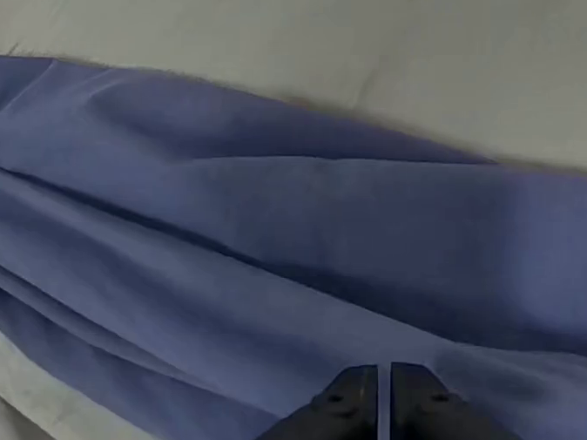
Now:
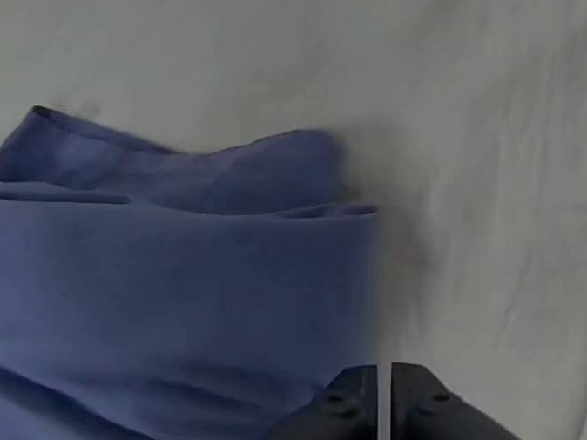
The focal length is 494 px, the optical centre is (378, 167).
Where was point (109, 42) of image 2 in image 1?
out of view
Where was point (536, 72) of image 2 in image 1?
out of view
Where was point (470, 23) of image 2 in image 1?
out of view
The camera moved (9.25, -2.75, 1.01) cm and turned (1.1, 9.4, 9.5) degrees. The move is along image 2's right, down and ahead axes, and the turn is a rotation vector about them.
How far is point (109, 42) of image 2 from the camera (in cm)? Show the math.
In image 1: out of view, so can't triangulate
Depth by eye ≈ 22.6 cm
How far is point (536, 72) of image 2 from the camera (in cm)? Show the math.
In image 1: out of view, so can't triangulate
Depth by eye ≈ 18.8 cm
